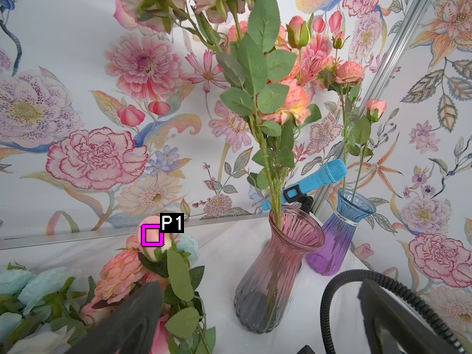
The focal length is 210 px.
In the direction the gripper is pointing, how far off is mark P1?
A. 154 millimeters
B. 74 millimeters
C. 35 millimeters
A
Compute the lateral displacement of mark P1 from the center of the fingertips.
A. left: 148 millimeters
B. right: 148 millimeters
A
